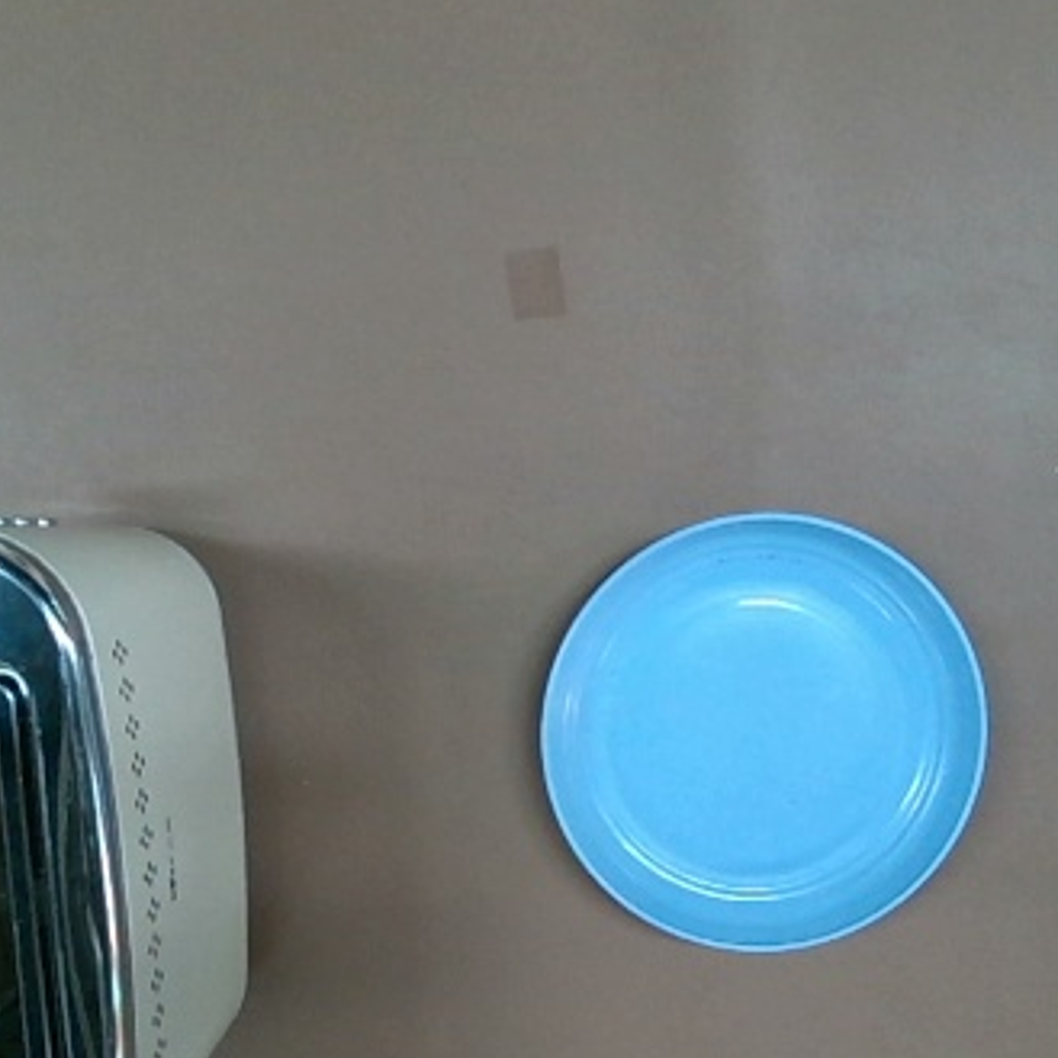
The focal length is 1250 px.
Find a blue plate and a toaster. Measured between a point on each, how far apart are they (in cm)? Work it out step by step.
Blue plate: at (766, 689), depth ≈ 57.0 cm
Toaster: at (17, 673), depth ≈ 39.7 cm
Difference across the image ≈ 27.2 cm
Depth difference = 57.0 - 39.7 = 17.3 cm
Total distance = √(difference across the image² + depth difference²) = √(27.2² + 17.3²) = 32.2 cm
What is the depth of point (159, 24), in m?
0.542
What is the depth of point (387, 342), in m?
0.560
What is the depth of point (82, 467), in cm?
56.9
